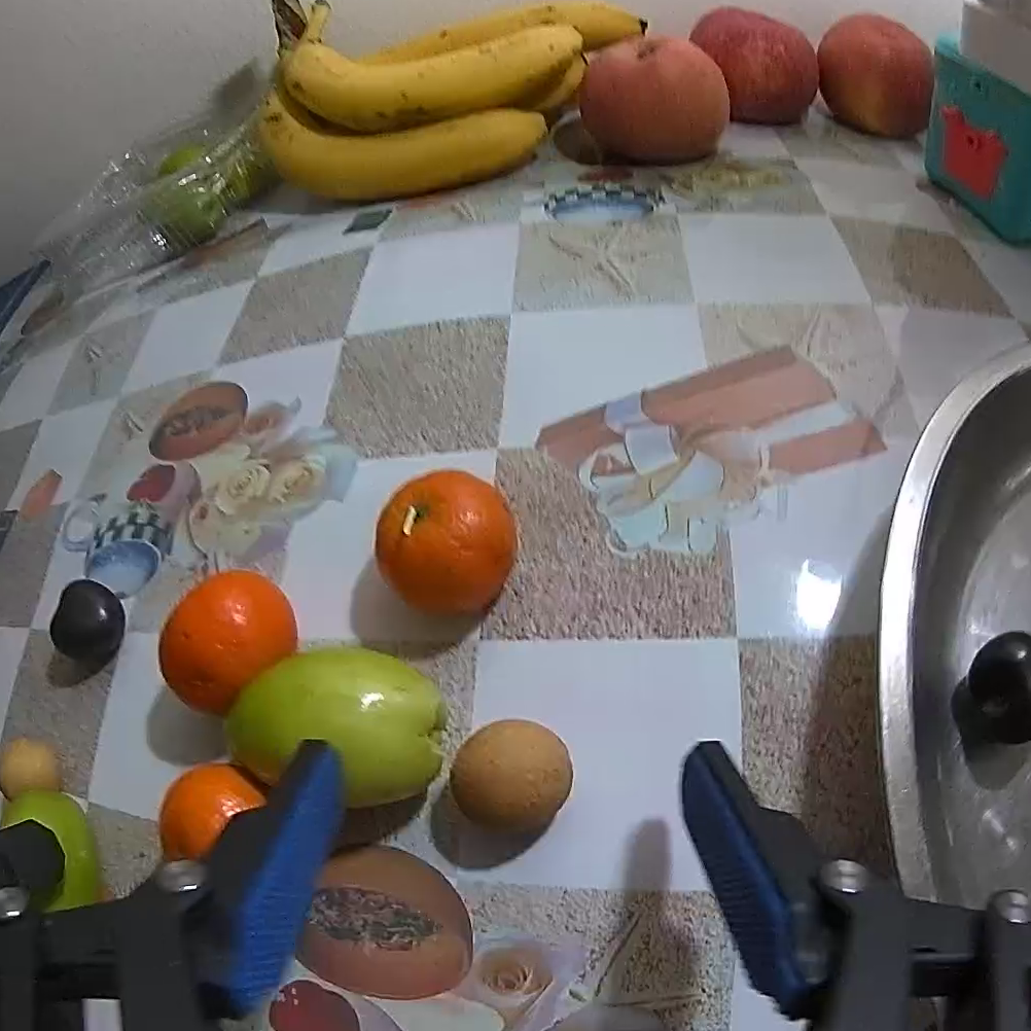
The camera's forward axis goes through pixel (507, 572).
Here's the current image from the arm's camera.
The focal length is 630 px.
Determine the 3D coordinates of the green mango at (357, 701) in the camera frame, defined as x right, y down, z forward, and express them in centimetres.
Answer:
(-3.1, 2.4, 13.0)
